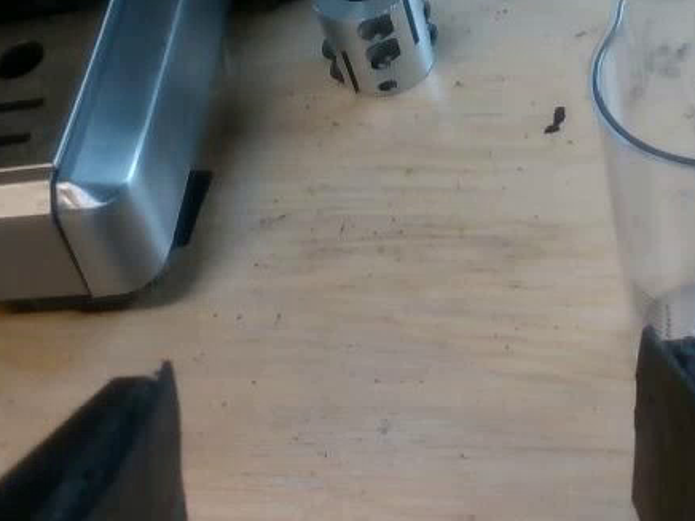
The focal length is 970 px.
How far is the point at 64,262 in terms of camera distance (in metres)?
0.332

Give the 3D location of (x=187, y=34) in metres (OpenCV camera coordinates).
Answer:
(-0.060, -0.085, 0.367)

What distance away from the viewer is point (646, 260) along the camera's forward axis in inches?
9.32

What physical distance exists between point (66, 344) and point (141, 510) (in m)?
0.266

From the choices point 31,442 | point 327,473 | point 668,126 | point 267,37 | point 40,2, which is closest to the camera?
point 668,126

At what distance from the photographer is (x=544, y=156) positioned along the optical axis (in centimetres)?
34.8

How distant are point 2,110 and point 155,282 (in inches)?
3.14

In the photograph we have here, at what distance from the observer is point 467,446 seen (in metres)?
0.292

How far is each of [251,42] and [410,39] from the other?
0.288 feet

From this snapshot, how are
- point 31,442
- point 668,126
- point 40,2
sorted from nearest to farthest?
point 668,126
point 31,442
point 40,2

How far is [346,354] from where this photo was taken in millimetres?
322

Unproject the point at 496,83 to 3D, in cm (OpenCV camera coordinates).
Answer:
(5.8, -6.9, 37.5)

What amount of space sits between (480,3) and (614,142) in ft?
0.708

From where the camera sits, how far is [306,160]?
14.87 inches

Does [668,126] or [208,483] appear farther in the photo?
[208,483]

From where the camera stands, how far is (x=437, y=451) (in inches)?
11.57

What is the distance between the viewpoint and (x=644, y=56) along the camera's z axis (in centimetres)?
22.1

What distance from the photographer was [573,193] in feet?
1.100

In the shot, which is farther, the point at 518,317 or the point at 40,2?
the point at 40,2

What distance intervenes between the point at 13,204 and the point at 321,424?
0.123 meters

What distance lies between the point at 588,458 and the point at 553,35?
0.178m

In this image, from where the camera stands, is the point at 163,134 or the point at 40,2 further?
the point at 40,2

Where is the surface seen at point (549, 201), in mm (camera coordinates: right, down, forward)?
(70, -21, 336)
